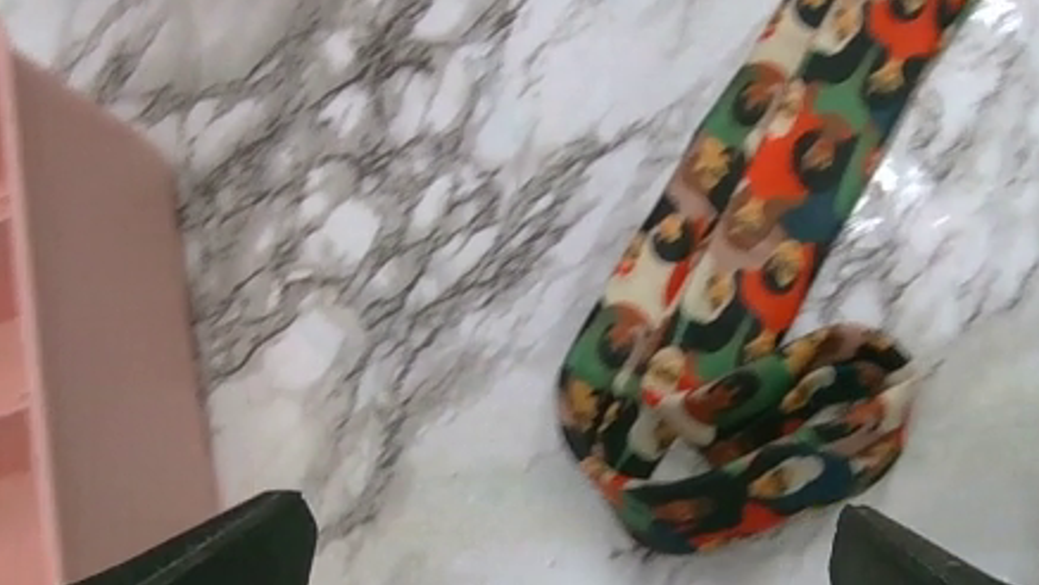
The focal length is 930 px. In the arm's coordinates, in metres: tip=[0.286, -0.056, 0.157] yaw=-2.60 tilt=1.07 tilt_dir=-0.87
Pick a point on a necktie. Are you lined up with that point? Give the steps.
Necktie: pixel (683, 355)
Spot straight below the gripper: (689, 550)
Error right in the image ≈ -0.001 m
Error up in the image ≈ 0.058 m
Image right, in the arm's axes = (cos(yaw), sin(yaw)) = (cos(-2.60), sin(-2.60)) = (-0.857, -0.516)
Image up, in the arm's axes = (-sin(yaw), cos(yaw)) = (0.516, -0.857)
Move = error right × image right + error up × image up = -0.001 × (-0.857, -0.516) + 0.058 × (0.516, -0.857) = (0.031, -0.049) m
Target = tip + move = (0.286, -0.056) + (0.031, -0.049) = (0.317, -0.105) m
Length of the move = √(0.031² + (-0.049)²) = 0.058 m
Lined up (within 0.02 m)? 0.058 ≥ 0.02, so no
